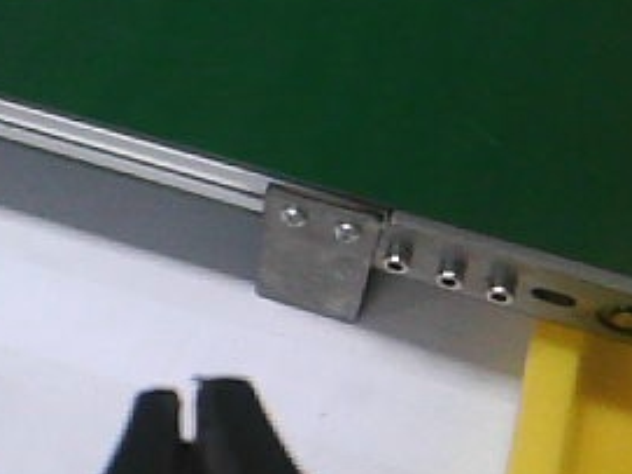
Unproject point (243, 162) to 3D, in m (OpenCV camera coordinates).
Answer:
(-0.020, -0.021, 0.318)

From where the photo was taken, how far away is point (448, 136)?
32.7 cm

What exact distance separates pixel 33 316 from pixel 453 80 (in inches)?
5.95

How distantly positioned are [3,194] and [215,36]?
0.332 ft

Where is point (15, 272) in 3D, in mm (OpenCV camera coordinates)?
(-99, 12, 371)

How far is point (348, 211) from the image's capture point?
31.8 cm

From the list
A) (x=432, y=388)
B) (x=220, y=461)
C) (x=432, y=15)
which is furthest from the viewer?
(x=432, y=388)

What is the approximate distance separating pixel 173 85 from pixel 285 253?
0.060m

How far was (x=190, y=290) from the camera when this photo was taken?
0.375m

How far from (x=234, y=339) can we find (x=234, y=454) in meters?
0.274

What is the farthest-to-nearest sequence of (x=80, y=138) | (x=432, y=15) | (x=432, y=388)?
(x=432, y=388), (x=432, y=15), (x=80, y=138)

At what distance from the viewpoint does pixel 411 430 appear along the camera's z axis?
36.2 cm

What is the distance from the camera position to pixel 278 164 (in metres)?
0.318

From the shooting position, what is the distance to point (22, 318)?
36.4cm

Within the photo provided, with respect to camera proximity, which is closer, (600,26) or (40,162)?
(600,26)

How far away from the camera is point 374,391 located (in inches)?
14.43

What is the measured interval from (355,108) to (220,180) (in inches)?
1.73

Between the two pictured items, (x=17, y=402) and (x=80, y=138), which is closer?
(x=80, y=138)

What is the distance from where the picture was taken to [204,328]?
37.0 centimetres

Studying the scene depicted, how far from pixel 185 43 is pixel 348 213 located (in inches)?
2.79

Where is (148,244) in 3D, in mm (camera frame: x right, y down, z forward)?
(-56, 3, 381)

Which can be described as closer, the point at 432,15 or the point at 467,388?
the point at 432,15

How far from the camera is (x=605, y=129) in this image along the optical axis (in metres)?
0.333
